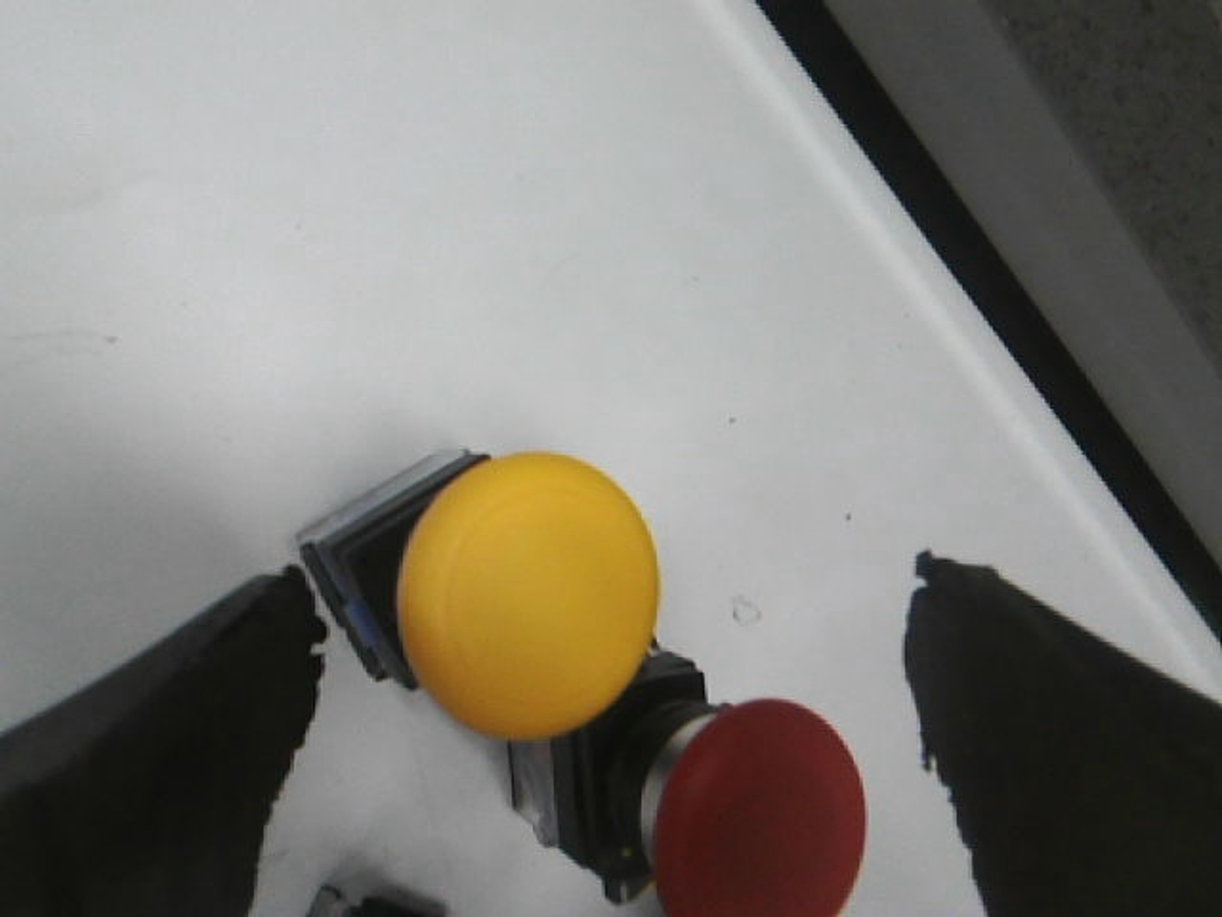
- The red button located at [760, 810] is fixed in place; which horizontal direction should the yellow button located at [527, 577] be shifted to reach it?
= right
- Which way in the image, up or down, should the robot move the red button located at [760, 810] to put it at the yellow button located at [527, 577]?
= up
- Is the yellow button located at [527, 577] too wide for gripper fingers that max out at 0.08 m? True or false?
= false
